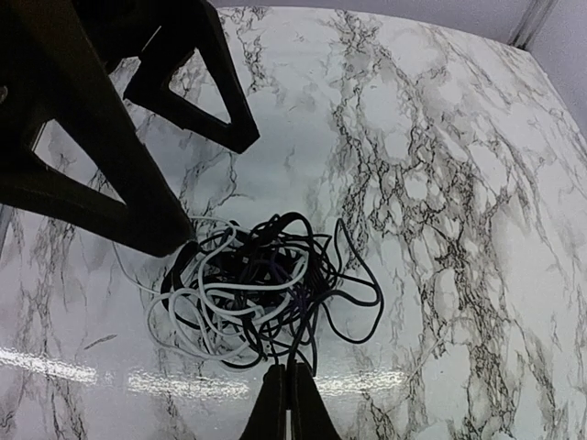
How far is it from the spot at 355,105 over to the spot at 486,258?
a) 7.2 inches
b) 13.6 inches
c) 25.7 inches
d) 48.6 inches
a
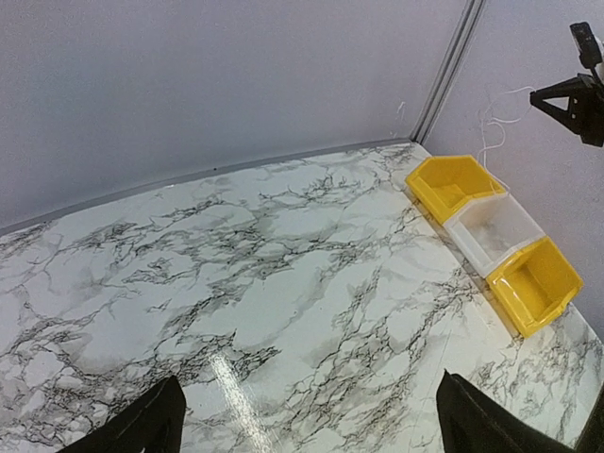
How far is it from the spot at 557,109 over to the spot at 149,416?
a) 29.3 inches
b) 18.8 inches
b
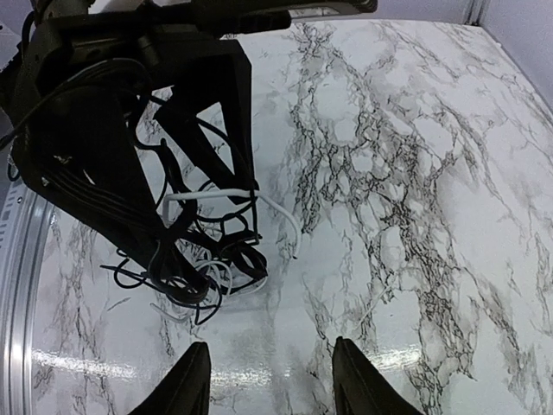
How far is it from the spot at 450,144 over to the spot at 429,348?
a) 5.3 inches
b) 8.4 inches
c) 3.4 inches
b
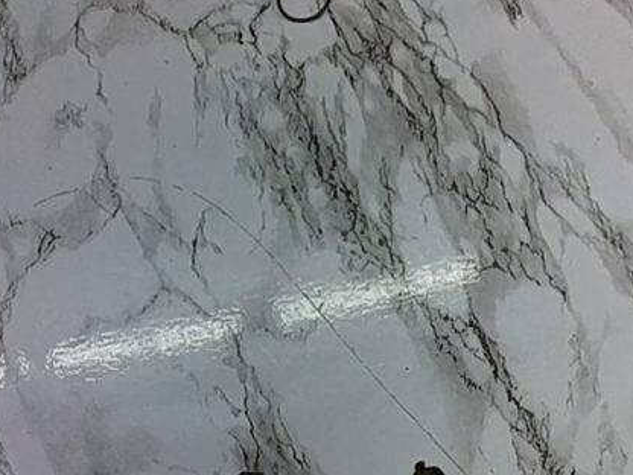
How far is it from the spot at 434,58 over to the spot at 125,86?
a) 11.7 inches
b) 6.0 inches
b
